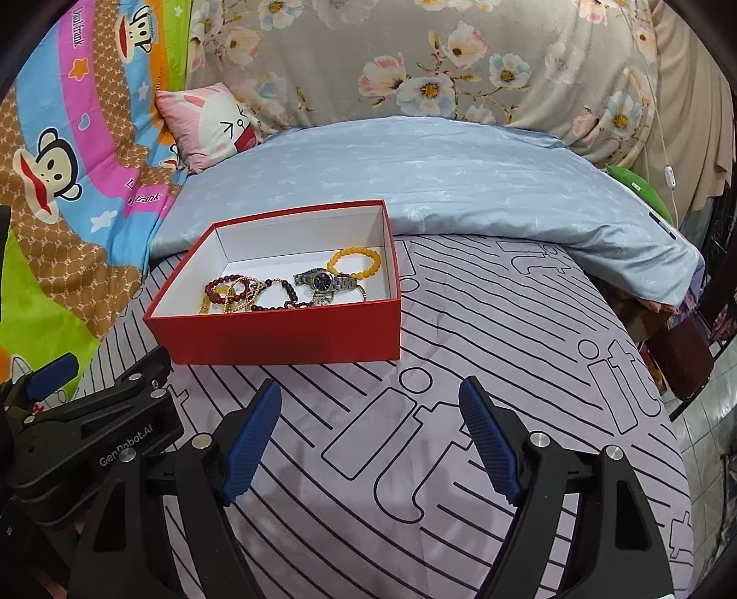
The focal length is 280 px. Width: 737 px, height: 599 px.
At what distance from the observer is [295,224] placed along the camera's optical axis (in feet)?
1.108

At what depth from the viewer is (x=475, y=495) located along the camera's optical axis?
14.8cm

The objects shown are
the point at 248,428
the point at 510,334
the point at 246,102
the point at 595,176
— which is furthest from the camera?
the point at 246,102

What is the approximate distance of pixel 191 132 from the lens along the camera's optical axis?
2.095ft

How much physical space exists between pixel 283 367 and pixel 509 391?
0.188 m

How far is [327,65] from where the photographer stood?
73.6 centimetres

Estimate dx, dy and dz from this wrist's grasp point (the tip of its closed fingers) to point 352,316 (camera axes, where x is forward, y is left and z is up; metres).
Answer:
(0.068, 0.013, 0.032)

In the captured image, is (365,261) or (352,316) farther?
(365,261)

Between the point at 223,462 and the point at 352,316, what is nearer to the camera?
the point at 223,462

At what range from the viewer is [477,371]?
21.8 cm

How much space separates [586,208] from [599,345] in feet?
1.130

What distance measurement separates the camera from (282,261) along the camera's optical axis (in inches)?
14.08

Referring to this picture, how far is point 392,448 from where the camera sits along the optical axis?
0.180 metres

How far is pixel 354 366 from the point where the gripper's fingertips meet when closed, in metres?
0.105

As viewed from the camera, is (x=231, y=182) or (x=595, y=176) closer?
(x=231, y=182)

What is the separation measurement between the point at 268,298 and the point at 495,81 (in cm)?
109.5

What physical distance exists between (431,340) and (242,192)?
46.0cm

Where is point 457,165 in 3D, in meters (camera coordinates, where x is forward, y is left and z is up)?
(0.532, -0.185, 0.307)

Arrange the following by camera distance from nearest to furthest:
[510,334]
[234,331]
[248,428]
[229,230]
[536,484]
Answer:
[536,484]
[248,428]
[234,331]
[510,334]
[229,230]

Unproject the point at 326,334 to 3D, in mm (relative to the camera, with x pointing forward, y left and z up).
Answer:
(210, 32, -18)

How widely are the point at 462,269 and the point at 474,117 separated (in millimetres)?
947

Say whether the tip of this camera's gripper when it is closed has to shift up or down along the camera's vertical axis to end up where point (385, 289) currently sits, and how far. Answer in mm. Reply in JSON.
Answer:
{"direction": "up", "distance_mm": 58}

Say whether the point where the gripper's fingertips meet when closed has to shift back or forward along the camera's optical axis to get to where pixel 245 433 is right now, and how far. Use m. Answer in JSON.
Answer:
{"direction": "back", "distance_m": 0.055}

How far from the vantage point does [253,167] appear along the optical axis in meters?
0.628

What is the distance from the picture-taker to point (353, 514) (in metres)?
0.147

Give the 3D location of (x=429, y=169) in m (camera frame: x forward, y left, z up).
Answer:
(0.507, -0.118, 0.277)

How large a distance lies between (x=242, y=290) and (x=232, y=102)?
92.5 centimetres
